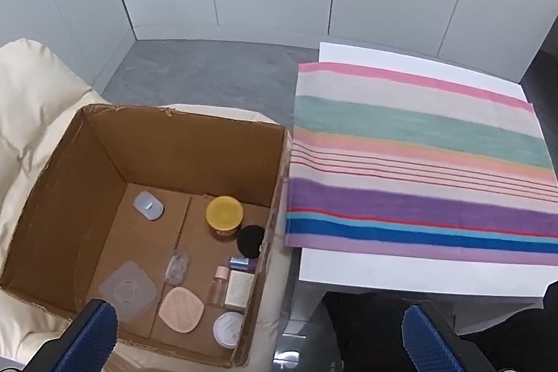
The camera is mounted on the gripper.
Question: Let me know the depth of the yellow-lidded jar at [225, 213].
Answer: Approximately 521 mm

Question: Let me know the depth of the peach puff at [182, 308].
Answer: Approximately 502 mm

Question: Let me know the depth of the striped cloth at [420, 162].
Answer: Approximately 579 mm

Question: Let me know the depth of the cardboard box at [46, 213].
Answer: Approximately 411 mm

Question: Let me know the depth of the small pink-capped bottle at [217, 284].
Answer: Approximately 529 mm

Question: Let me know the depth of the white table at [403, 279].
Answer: Approximately 490 mm

